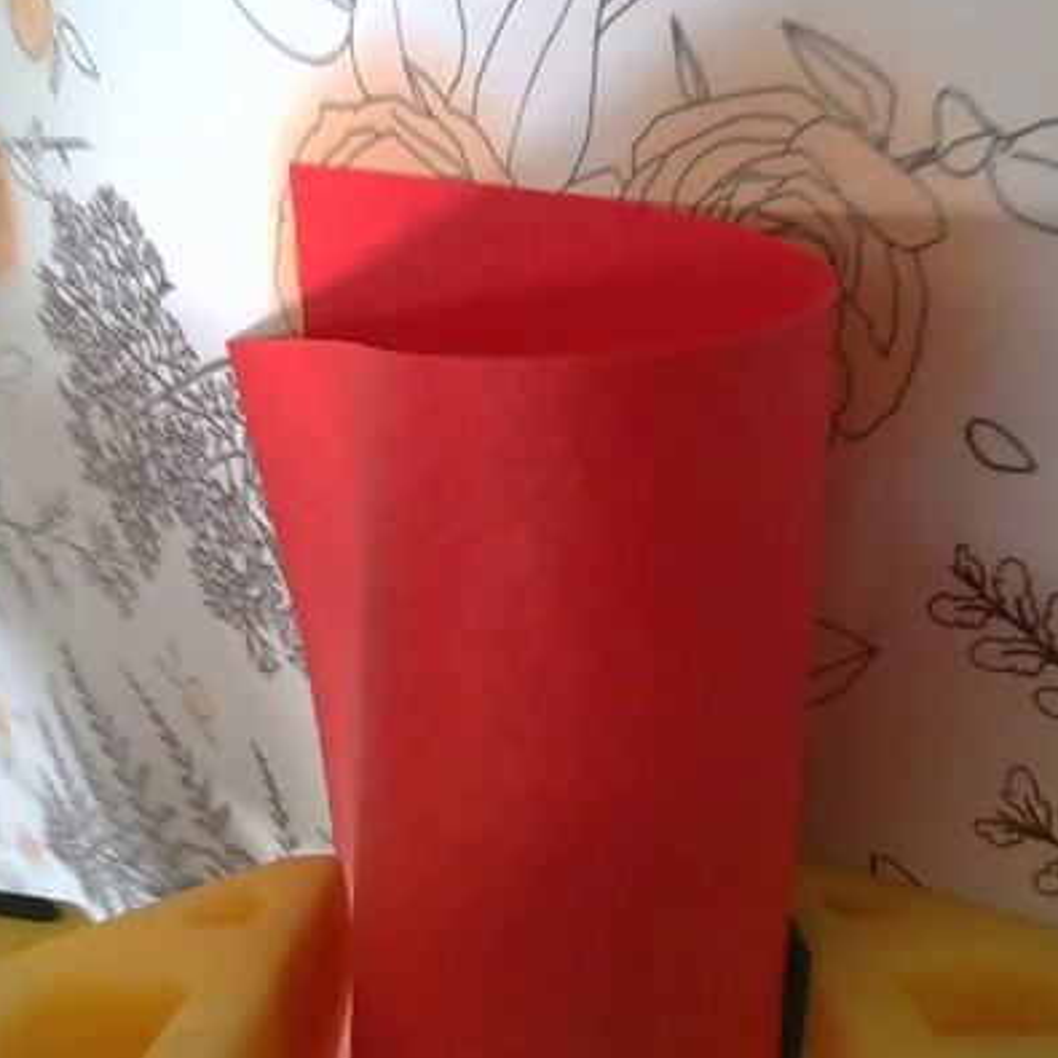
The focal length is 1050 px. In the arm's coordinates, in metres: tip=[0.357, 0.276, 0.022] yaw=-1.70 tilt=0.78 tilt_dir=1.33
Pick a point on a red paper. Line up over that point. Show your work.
Red paper: pixel (539, 432)
Spot straight below the gripper: (546, 898)
Error right in the picture ≈ 0.012 m
Error up in the picture ≈ 0.049 m
Picture right, in the arm's axes = (cos(yaw), sin(yaw)) = (cos(-1.70), sin(-1.70)) = (-0.129, -0.992)
Picture up, in the arm's axes = (-sin(yaw), cos(yaw)) = (0.992, -0.129)
Move = error right × picture right + error up × picture up = 0.012 × (-0.129, -0.992) + 0.049 × (0.992, -0.129) = (0.047, -0.018) m
Goal = tip + move = (0.357, 0.276) + (0.047, -0.018) = (0.404, 0.258) m
Length of the move = √(0.047² + (-0.018)²) = 0.050 m
Already lined up (within 0.02 m)? 0.050 ≥ 0.02, so no
